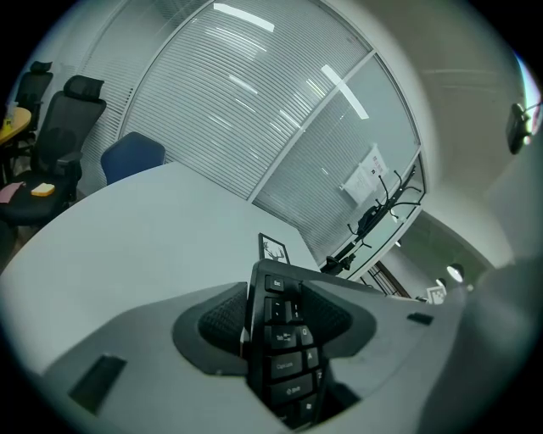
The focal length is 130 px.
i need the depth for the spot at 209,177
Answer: 29.3 inches, roughly.
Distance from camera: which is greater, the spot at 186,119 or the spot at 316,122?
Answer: The spot at 316,122 is the farther one.
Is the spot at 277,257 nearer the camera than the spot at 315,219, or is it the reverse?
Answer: It looks like the spot at 277,257 is nearer.
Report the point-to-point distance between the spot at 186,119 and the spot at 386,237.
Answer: The distance is about 99.3 inches.
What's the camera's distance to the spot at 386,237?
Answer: Estimated at 58.7 inches.
